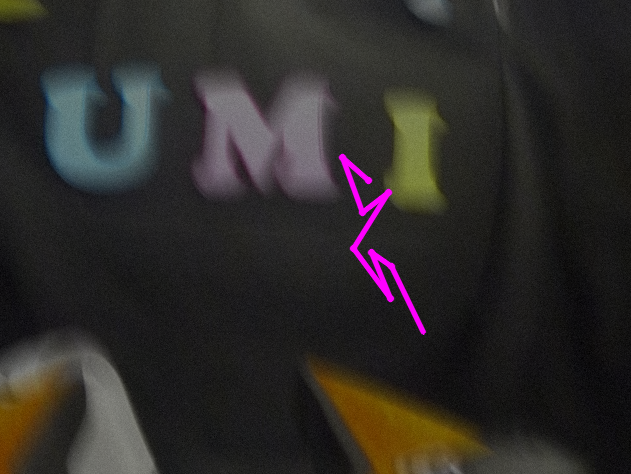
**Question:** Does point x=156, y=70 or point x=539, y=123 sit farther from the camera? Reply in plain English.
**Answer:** I'd go with point x=539, y=123.

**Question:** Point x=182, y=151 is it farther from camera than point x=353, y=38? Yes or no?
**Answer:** no

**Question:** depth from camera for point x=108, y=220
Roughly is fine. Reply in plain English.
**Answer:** Around 889 mm.

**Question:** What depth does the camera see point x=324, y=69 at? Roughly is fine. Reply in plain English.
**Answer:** Estimated at 1084 mm.

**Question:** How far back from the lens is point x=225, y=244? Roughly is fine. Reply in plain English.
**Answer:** 969 mm.

